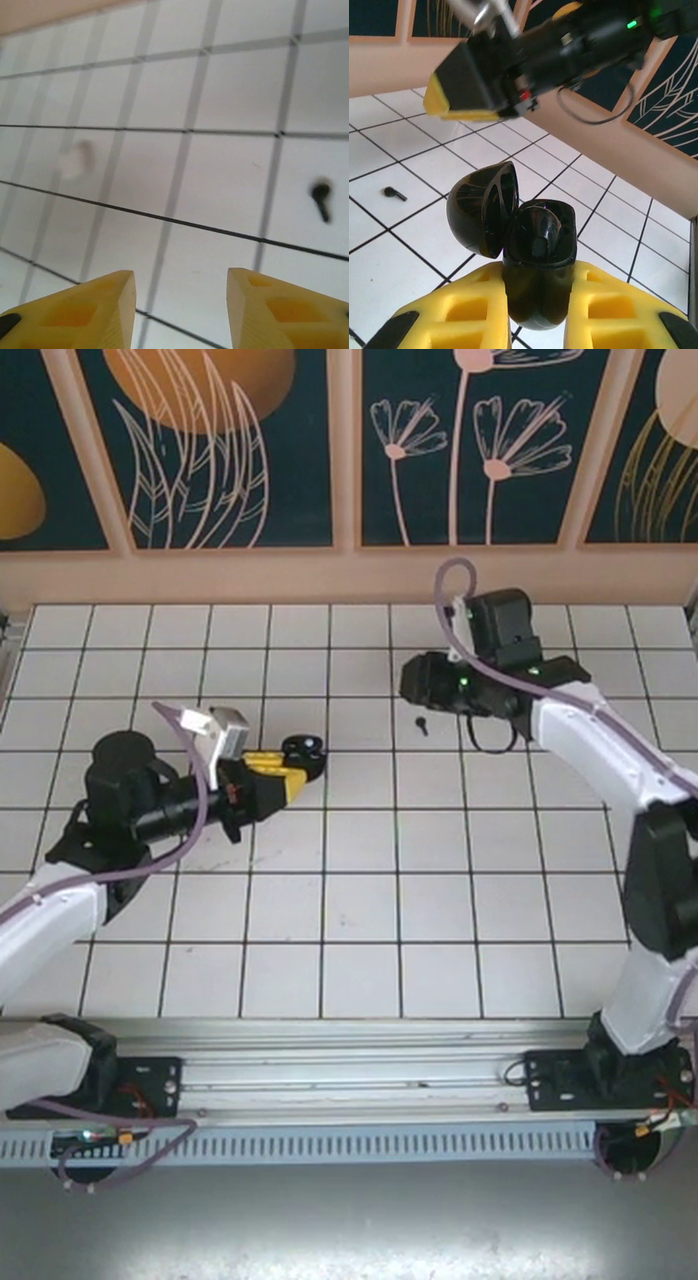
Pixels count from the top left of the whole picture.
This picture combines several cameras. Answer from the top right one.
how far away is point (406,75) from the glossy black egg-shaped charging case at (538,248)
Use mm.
Roughly 695mm in a straight line.
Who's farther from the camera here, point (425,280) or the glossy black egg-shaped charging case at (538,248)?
I think point (425,280).
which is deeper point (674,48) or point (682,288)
It's point (674,48).
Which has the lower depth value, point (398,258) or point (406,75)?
The nearer one is point (398,258).
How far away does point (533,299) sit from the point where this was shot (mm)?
Roughly 72mm from the viewpoint.
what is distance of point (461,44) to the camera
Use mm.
231mm, roughly.
